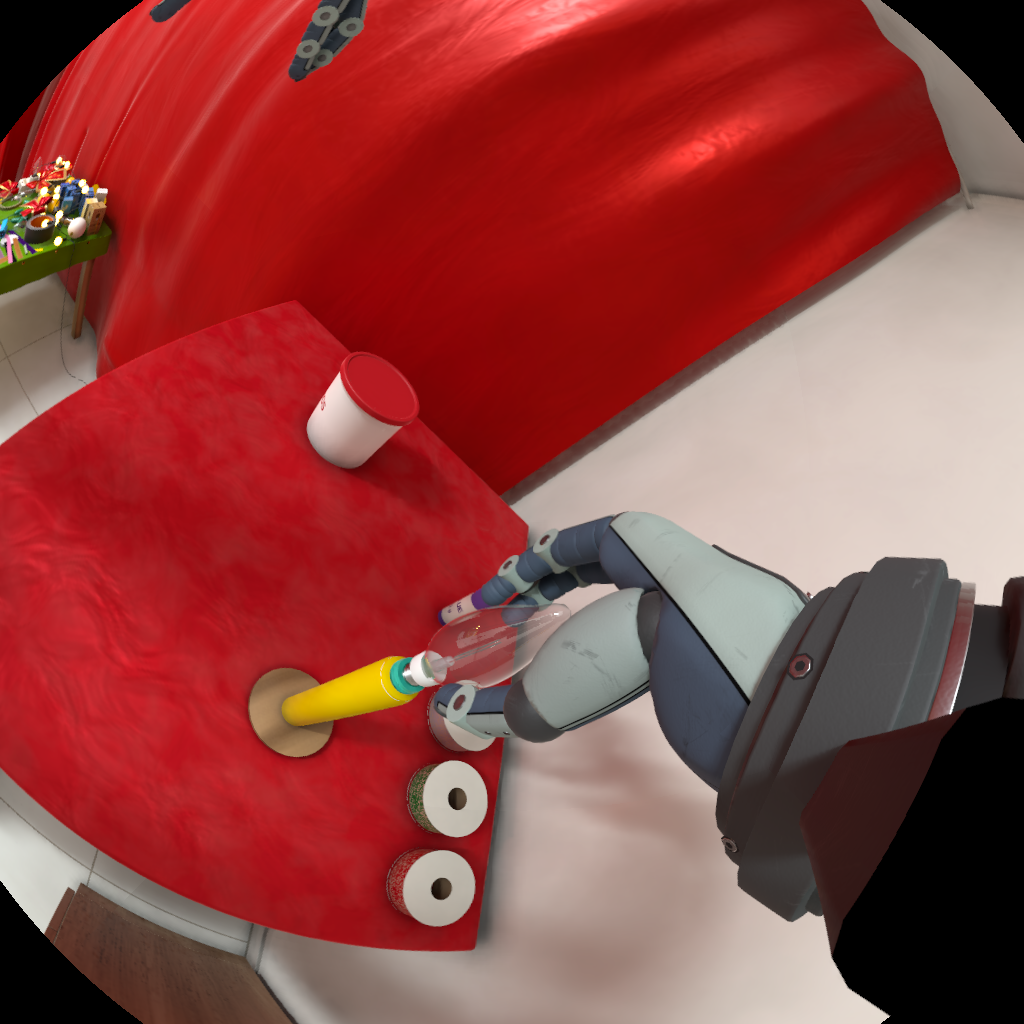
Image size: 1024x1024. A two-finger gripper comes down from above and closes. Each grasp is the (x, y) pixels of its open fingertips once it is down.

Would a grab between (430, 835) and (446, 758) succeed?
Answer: Yes

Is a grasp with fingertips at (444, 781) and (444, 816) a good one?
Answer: No

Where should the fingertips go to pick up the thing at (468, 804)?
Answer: [[444, 838], [445, 759]]

